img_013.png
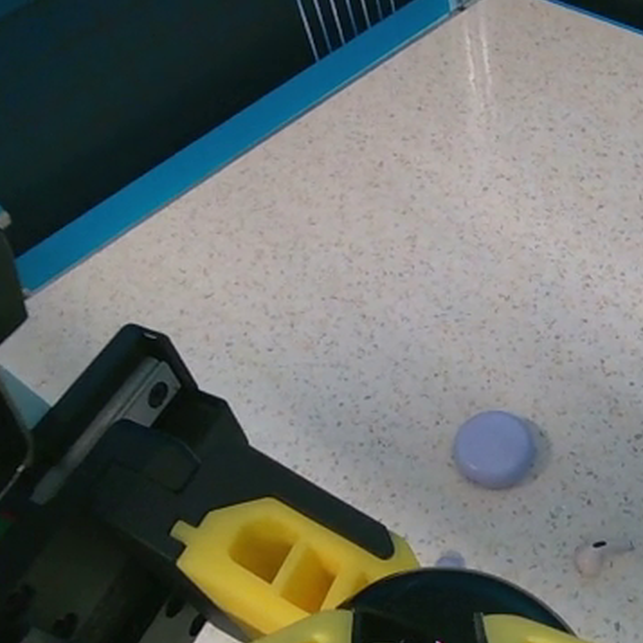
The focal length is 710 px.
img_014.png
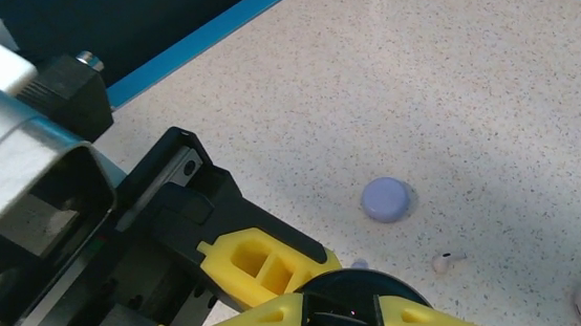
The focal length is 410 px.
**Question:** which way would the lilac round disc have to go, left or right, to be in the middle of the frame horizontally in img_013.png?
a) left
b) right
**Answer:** a

